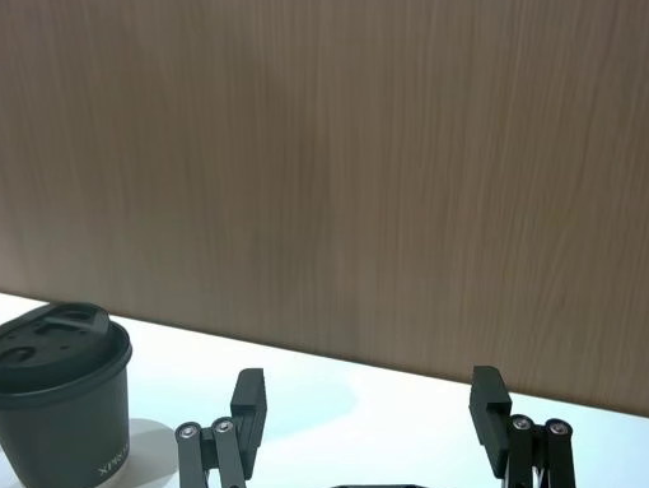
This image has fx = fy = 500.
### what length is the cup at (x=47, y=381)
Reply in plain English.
Maybe 11.7 centimeters.

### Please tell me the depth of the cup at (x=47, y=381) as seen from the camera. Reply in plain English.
It's about 26.6 centimeters away.

